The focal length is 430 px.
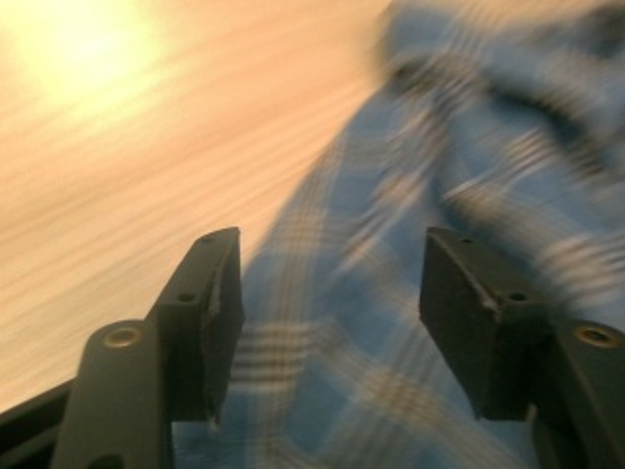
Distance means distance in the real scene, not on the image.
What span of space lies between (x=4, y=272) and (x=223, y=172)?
0.258 ft

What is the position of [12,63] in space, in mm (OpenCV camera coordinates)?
(-122, -70, 166)

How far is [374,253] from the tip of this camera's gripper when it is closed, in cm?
4.1

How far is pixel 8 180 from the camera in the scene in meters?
0.139

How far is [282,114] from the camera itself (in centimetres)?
18.4

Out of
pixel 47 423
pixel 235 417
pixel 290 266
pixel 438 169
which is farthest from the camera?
pixel 438 169

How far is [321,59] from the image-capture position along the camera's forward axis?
0.210m

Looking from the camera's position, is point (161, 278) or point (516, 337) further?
point (161, 278)

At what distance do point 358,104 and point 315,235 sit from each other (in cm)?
8.2

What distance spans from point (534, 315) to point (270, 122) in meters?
0.136

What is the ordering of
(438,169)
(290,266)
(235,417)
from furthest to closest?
(438,169)
(290,266)
(235,417)

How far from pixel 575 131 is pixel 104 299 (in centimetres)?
21.5

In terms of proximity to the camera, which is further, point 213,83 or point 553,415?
point 213,83

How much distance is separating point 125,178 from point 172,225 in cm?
2.6

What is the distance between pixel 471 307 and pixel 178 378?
2.12 inches

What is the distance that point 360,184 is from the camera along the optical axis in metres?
0.170

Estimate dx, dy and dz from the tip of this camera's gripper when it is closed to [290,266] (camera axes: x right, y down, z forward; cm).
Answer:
(-1.1, 0.3, 2.0)

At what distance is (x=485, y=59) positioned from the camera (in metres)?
0.212

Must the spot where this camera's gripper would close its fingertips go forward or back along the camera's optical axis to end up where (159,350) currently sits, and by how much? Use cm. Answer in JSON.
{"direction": "back", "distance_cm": 5.0}

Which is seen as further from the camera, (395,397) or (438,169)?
(438,169)

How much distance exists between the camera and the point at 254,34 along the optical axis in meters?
0.208

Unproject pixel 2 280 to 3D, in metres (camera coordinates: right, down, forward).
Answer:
(-0.094, 0.014, 0.123)

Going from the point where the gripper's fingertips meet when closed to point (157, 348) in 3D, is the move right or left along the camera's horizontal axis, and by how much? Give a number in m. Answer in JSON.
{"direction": "left", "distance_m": 0.028}

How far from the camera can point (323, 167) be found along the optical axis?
0.172 meters

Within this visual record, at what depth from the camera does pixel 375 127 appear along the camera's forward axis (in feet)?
0.621

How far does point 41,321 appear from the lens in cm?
12.0

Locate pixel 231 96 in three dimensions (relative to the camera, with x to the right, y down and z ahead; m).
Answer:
(-0.035, -0.060, 0.183)
